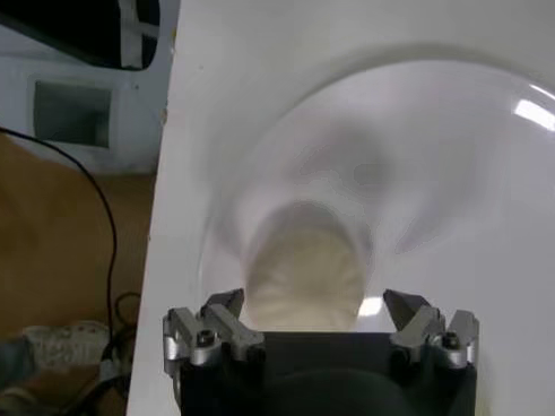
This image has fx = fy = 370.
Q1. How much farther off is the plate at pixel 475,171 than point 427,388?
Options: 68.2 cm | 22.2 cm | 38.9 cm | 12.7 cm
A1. 12.7 cm

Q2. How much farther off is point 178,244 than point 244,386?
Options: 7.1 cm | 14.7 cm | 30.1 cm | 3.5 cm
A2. 14.7 cm

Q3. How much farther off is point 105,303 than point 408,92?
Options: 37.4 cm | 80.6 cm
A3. 80.6 cm

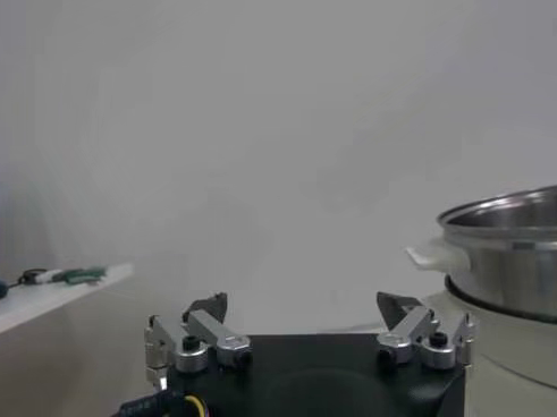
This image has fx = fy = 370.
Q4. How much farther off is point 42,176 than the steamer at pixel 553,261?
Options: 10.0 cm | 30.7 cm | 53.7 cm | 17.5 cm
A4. 53.7 cm

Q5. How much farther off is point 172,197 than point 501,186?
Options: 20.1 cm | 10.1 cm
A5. 10.1 cm

